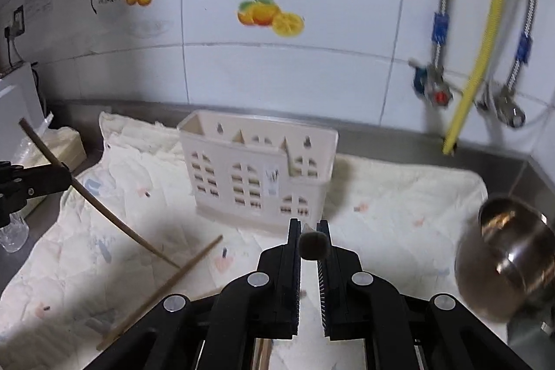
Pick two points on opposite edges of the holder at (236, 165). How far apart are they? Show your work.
Physical size ≈ 14.6 cm
Opposite edges: (245, 223), (260, 116)
Apparent size = √((260 - 245)² + (223 - 116)²) = 108 px
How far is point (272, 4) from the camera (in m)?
0.333
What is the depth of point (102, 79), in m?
0.433
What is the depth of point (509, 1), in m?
0.258
